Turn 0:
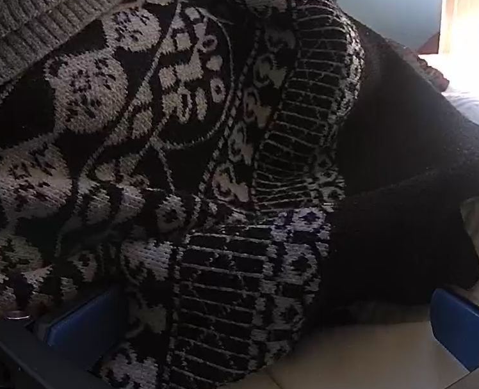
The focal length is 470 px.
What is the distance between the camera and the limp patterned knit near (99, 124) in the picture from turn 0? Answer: 14 cm
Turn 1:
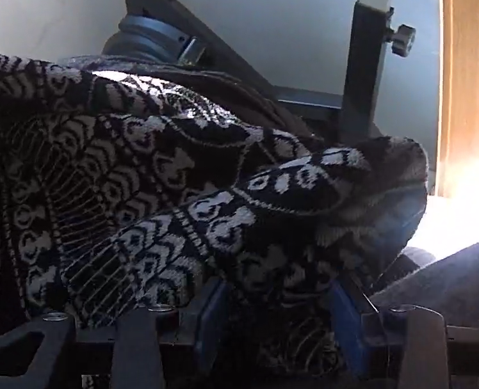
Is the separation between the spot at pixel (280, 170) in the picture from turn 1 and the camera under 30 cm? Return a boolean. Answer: true
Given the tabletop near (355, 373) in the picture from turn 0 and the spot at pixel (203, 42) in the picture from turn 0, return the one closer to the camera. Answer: the tabletop near (355, 373) in the picture from turn 0
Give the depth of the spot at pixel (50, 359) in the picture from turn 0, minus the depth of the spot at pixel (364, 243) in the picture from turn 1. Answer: -9 cm
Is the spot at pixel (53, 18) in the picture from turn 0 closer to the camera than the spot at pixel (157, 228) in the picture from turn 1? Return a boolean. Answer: true
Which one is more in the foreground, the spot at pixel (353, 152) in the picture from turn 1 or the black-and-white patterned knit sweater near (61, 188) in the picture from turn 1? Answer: the spot at pixel (353, 152) in the picture from turn 1
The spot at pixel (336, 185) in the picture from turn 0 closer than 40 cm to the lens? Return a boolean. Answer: true
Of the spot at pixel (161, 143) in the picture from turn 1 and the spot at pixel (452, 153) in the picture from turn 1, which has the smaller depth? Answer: the spot at pixel (161, 143) in the picture from turn 1
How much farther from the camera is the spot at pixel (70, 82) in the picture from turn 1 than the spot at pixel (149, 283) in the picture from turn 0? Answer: 8 cm
